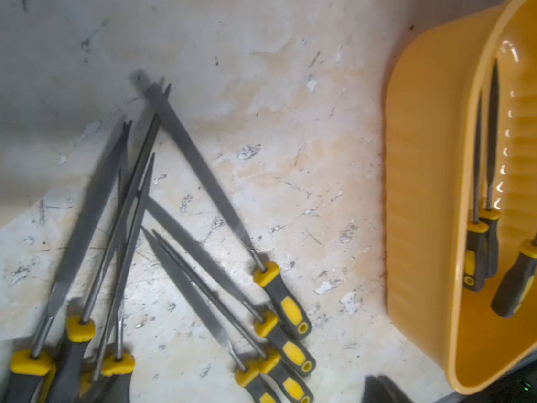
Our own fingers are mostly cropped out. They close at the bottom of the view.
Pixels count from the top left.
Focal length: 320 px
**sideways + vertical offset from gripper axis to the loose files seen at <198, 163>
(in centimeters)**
left: 2.8, up: 3.2

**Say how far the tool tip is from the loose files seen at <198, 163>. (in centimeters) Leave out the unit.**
10.8

